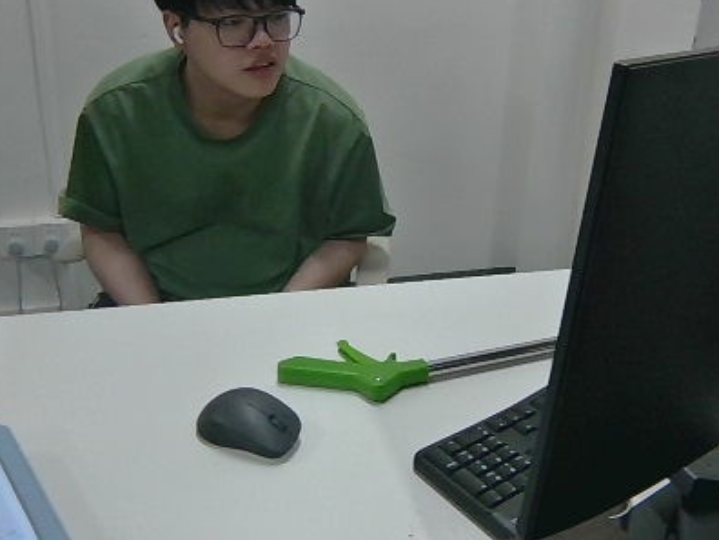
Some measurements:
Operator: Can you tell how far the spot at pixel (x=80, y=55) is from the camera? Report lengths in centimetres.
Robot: Around 210.0 centimetres.
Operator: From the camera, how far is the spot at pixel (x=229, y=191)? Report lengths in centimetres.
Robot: The spot at pixel (x=229, y=191) sits about 137.0 centimetres away.
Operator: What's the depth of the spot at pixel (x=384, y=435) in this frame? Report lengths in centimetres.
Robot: Somewhere near 86.3 centimetres.
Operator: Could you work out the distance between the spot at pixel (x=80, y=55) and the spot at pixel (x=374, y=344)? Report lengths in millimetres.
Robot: roughly 1434 millimetres
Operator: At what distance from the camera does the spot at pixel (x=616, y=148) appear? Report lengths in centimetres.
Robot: About 41.5 centimetres from the camera.
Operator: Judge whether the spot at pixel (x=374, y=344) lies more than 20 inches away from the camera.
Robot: Yes
